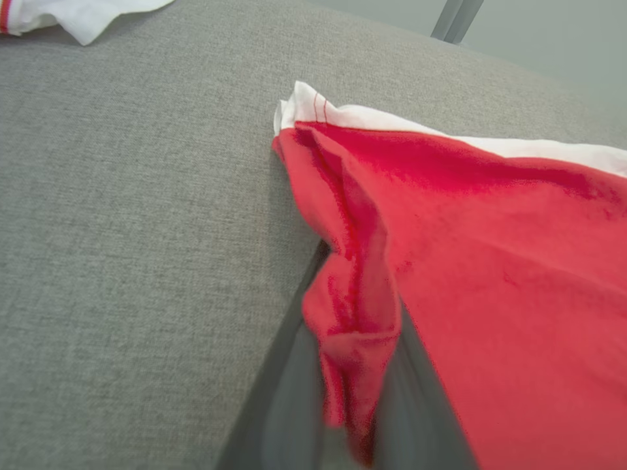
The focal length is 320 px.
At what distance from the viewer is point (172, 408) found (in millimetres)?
102

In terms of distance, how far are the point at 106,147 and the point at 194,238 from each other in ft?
0.196

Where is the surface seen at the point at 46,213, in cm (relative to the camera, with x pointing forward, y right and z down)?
(12.2, -10.0, -0.8)

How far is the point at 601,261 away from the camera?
138 mm

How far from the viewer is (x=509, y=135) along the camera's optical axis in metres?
0.208

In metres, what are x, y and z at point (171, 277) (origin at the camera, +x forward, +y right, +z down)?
(0.119, -0.051, 0.015)

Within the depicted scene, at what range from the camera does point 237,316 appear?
0.117 meters

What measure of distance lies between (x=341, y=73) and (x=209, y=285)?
6.37 inches

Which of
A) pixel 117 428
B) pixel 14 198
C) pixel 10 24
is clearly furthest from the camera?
pixel 10 24

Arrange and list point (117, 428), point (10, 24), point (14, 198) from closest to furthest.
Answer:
1. point (117, 428)
2. point (14, 198)
3. point (10, 24)

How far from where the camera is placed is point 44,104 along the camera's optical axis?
0.480 ft

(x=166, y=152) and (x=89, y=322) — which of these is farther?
(x=166, y=152)

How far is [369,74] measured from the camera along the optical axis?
8.33 inches

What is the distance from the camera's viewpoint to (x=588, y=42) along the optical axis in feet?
1.825

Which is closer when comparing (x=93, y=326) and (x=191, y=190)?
(x=93, y=326)

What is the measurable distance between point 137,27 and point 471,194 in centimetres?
21.4

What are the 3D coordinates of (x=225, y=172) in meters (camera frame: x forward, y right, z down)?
(0.145, -0.040, -0.029)

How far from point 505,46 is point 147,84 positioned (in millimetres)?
689

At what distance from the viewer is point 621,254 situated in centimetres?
14.1

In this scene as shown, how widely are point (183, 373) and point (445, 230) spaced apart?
0.111 metres

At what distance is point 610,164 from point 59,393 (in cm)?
27.1

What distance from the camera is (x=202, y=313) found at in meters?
0.116
